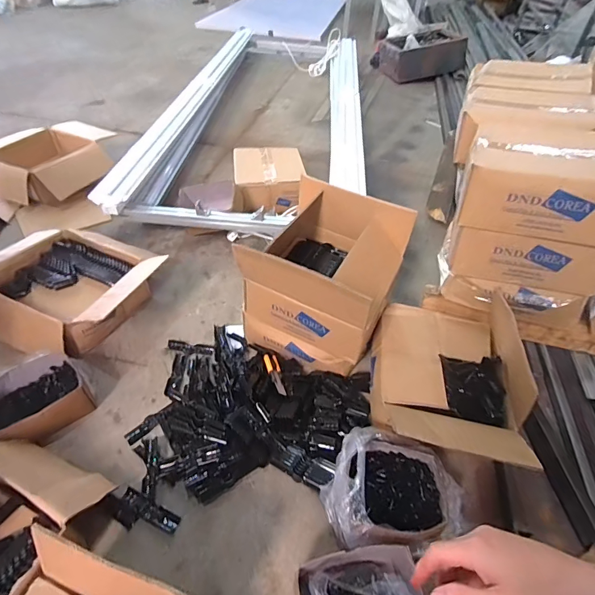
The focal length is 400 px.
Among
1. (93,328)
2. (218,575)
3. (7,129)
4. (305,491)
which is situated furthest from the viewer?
(7,129)

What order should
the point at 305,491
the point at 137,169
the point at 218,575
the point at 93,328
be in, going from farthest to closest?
the point at 137,169, the point at 93,328, the point at 305,491, the point at 218,575

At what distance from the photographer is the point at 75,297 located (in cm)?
111.8

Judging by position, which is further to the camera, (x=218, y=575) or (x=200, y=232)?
(x=200, y=232)

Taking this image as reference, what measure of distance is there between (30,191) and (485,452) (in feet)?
5.54

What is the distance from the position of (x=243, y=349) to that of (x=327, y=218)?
41.6 centimetres

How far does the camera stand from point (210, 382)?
98.0 centimetres

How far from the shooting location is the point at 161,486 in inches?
32.26

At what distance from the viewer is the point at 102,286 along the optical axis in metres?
1.15

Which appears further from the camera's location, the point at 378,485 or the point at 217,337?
the point at 217,337

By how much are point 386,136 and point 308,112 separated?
0.48 meters

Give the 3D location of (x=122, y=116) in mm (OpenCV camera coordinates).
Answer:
(-993, -1025, 2255)

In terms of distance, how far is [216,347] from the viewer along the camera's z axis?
1085 millimetres

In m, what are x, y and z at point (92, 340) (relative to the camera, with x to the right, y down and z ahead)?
(-0.536, 0.112, 1.043)

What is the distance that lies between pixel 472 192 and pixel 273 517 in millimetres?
776

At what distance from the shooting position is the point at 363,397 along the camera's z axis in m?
1.01

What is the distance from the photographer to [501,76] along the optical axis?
4.124 feet

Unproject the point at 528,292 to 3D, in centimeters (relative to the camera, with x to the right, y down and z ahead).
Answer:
(53.8, -1.1, 92.7)

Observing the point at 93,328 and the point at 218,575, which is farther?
the point at 93,328

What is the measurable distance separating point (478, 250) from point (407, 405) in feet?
1.26

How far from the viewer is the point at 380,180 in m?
1.93

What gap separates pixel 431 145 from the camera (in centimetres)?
210.0

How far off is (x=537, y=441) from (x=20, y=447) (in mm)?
1111
